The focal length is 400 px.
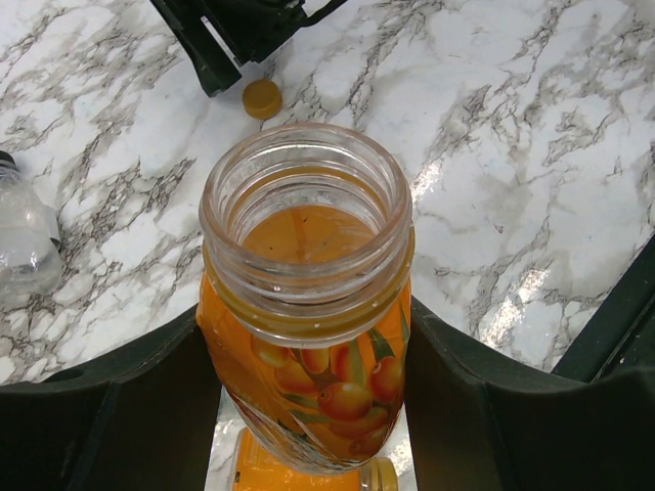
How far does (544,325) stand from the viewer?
34.7 cm

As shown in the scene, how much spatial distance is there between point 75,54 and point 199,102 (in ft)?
0.516

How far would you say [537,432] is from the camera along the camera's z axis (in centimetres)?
5.1

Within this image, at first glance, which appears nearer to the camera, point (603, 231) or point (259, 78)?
point (603, 231)

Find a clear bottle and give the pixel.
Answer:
(23, 240)

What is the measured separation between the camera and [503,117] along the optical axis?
39.7 centimetres

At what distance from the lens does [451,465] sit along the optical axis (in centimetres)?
7.9

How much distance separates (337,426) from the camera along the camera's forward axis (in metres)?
0.091

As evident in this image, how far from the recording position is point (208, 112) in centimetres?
41.0

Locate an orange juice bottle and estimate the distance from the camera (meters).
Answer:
(308, 308), 0.075 meters

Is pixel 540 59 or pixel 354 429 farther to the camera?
pixel 540 59

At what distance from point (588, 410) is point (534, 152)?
0.401 meters

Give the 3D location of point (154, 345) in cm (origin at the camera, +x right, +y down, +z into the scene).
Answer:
(-4.1, 2.2, 9.3)

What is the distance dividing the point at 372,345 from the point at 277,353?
2.0 centimetres

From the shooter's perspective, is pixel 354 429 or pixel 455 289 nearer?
pixel 354 429

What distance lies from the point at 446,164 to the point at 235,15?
0.736 ft

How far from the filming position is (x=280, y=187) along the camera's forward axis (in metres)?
0.088

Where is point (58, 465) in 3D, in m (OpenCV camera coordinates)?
(-0.040, 0.032, 0.058)

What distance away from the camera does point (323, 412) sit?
8.8 cm
